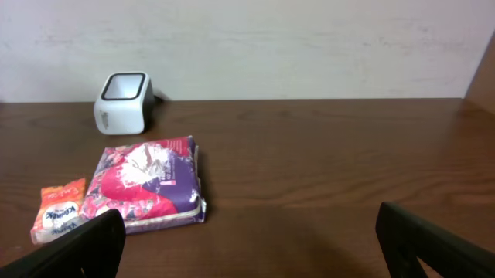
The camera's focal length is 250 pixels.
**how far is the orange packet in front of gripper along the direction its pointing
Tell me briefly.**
Still 5.0 inches.

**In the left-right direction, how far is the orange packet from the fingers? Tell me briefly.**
Close to 7.7 inches to the left.

